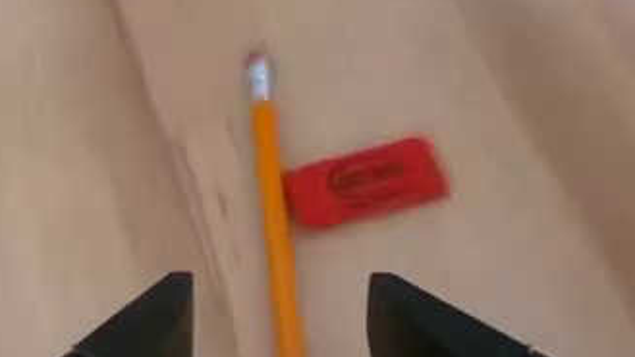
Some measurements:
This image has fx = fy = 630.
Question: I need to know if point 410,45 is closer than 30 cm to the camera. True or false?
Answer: true

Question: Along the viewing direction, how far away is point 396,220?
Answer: Its depth is about 19.2 cm.

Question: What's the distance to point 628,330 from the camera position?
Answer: Point 628,330 sits about 18.8 cm away.

